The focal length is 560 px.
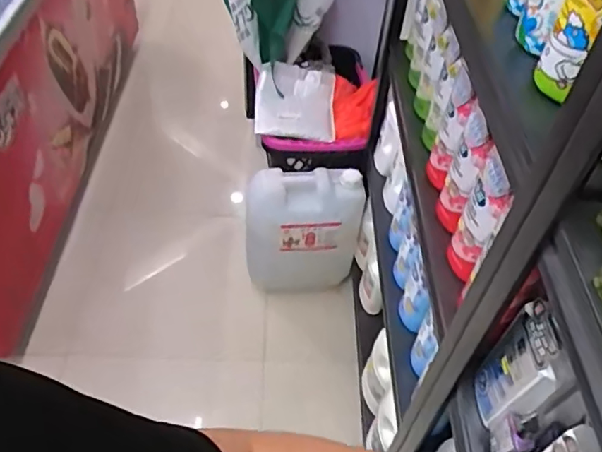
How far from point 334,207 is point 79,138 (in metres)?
1.260

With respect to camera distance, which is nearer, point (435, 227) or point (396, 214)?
point (435, 227)

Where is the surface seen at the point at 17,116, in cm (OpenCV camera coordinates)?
(-84.0, -32.4, 165.8)

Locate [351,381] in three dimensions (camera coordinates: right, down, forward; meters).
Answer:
(0.158, 0.490, 1.756)

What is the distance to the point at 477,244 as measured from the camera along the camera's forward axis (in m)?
0.842

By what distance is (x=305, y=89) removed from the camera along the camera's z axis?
6.507 feet

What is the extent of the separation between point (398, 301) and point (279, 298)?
685 mm

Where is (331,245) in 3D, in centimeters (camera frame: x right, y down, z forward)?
(9.7, 6.2, 178.7)

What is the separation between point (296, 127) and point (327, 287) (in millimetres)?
575

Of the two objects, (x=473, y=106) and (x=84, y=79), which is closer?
(x=473, y=106)

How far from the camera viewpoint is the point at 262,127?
1884mm

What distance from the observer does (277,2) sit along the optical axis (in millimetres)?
1899

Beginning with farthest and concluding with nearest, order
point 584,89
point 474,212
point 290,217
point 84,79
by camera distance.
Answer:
point 84,79
point 290,217
point 474,212
point 584,89

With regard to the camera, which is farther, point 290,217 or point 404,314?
point 290,217

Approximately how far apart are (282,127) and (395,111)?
0.473 meters

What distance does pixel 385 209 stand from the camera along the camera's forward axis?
1559 mm

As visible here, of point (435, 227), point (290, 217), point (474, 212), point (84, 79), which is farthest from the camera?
point (84, 79)

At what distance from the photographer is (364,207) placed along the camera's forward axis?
170.1 cm

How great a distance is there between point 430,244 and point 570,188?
0.611 m

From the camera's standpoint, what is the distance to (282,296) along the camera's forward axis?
192.2 cm

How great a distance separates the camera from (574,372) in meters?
0.575

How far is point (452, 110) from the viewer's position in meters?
0.969

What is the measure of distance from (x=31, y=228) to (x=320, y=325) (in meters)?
1.031
